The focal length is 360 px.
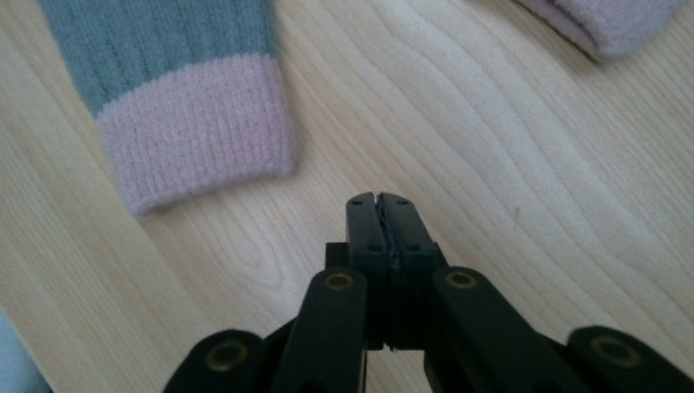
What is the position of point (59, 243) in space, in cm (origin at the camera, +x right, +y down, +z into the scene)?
(-13.6, 2.2, 16.8)

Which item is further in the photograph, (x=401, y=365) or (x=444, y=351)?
(x=401, y=365)

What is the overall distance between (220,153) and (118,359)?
109mm

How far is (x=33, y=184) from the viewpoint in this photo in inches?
6.67

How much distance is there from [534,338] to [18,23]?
9.65 inches

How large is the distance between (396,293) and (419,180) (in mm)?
86

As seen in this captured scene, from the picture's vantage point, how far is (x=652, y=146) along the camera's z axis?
148 mm

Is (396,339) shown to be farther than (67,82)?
No

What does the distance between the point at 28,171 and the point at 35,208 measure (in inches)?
0.73

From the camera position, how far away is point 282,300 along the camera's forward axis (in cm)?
15.9

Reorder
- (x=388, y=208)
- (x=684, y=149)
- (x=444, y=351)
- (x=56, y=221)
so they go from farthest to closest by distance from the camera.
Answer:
(x=56, y=221) → (x=684, y=149) → (x=388, y=208) → (x=444, y=351)

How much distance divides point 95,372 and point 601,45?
262mm

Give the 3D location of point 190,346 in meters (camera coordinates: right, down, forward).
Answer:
(-0.071, 0.069, 0.161)

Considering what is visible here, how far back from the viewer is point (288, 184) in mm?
160

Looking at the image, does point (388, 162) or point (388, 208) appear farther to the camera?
point (388, 162)

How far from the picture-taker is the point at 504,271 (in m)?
0.15

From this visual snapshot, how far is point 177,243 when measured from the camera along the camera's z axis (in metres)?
0.16

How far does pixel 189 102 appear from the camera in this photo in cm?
14.9

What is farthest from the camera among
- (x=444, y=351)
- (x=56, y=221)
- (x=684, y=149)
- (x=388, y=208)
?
(x=56, y=221)

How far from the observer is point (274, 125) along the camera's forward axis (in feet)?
0.49

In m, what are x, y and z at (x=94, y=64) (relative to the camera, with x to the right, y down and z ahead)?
(-0.114, -0.060, 0.160)

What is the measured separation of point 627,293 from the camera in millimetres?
148

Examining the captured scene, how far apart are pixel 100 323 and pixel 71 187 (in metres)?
0.07
